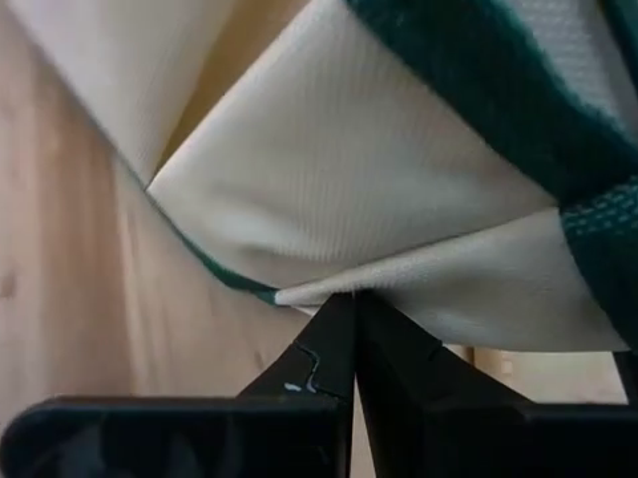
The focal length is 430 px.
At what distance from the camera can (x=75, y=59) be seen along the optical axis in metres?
0.11

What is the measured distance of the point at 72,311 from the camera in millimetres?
102

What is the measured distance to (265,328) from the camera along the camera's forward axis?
13.6 centimetres

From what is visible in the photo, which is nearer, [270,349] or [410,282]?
[410,282]

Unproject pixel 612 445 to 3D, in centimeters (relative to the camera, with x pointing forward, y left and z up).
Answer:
(3.5, -2.4, -1.7)

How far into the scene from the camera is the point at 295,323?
14.3 cm

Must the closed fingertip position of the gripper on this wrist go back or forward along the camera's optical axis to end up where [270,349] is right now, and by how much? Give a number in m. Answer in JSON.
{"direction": "forward", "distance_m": 0.025}

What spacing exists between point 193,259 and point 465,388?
0.294 ft

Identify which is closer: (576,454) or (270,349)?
(576,454)

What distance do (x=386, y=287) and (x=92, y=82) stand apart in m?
0.09

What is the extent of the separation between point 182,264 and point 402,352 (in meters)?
0.08

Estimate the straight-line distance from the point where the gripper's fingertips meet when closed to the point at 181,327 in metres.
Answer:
0.05

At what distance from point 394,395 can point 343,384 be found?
0.01 meters

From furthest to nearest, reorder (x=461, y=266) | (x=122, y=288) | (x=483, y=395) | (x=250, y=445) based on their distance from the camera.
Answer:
(x=122, y=288) → (x=461, y=266) → (x=483, y=395) → (x=250, y=445)

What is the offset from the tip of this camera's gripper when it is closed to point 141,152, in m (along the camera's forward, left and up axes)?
(0.009, 0.058, 0.044)

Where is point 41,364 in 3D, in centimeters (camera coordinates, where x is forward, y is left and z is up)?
(9.5, 6.3, -2.8)

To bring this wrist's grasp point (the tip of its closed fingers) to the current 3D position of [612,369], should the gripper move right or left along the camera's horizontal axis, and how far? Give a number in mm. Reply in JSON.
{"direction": "right", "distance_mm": 176}

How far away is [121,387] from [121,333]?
13 mm

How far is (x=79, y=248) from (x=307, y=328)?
0.07 m

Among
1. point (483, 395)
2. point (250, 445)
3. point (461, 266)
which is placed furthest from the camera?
point (461, 266)

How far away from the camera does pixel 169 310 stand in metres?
0.12

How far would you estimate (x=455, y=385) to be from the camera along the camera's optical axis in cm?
6.2

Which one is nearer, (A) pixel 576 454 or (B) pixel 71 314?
(A) pixel 576 454

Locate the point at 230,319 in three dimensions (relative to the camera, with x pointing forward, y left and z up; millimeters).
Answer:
(129, 27, -24)

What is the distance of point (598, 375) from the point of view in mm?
264

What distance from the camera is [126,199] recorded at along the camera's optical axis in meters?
0.12

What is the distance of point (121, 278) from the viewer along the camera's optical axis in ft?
0.37
